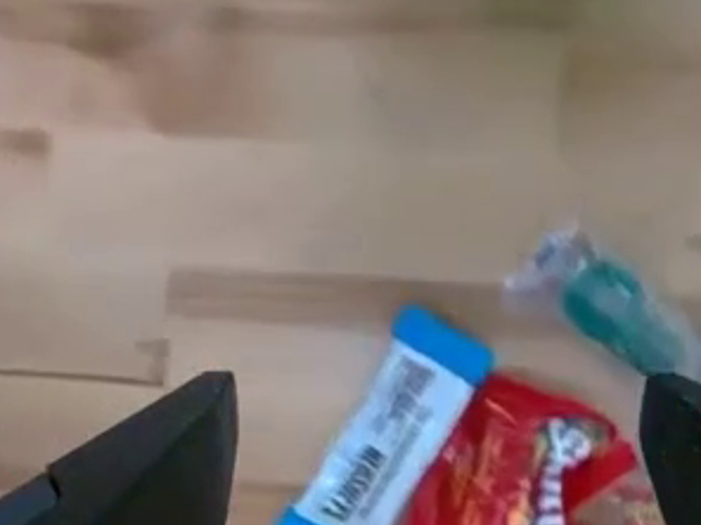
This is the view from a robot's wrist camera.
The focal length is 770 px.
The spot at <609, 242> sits 25 cm from the camera.
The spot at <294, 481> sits 27 cm from the camera.
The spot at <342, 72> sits 26 cm from the camera.
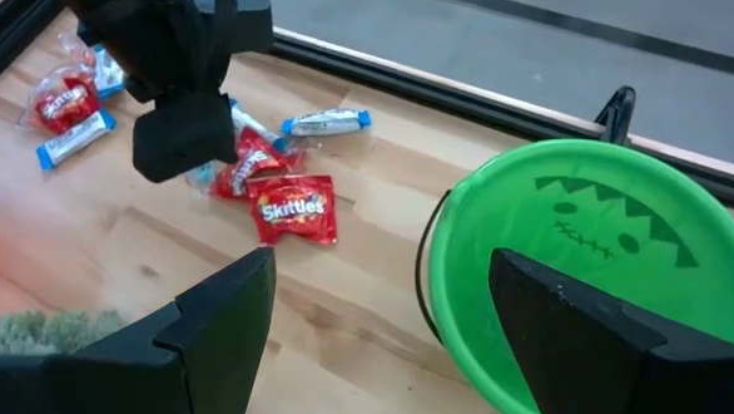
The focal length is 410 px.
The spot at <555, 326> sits 8 cm from the camera.
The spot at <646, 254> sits 27 cm from the camera.
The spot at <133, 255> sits 40 cm from the camera.
